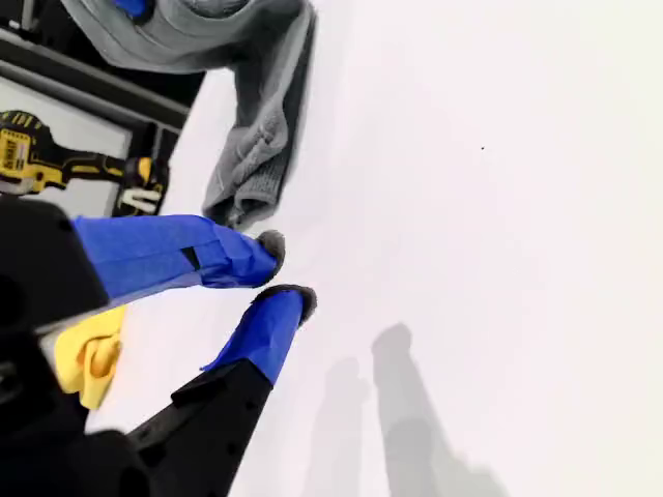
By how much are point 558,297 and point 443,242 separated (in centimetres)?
4.5

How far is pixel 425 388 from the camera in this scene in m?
0.15

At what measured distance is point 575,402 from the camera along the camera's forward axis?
0.357 feet

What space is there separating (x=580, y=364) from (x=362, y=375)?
3.14 inches

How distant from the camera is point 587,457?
10.3cm

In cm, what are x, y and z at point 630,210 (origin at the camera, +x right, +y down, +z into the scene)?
(6.9, -0.9, 11.0)

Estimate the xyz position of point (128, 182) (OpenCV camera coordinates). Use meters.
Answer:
(-0.254, -0.081, 0.579)

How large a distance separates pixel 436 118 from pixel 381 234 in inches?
1.92

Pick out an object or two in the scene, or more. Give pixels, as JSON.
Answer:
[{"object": "towel", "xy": [260, 136]}]

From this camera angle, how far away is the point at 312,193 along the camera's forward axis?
24.3 cm

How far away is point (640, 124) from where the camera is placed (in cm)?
11.3

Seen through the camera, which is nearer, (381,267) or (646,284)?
(646,284)

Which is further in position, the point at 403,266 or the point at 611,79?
the point at 403,266

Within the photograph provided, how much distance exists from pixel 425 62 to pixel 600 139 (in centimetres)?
9.3

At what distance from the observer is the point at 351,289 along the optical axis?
0.632 feet

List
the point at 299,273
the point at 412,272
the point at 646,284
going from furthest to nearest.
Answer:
the point at 299,273 > the point at 412,272 > the point at 646,284

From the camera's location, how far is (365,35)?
0.24 metres

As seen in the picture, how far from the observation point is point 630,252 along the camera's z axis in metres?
0.11
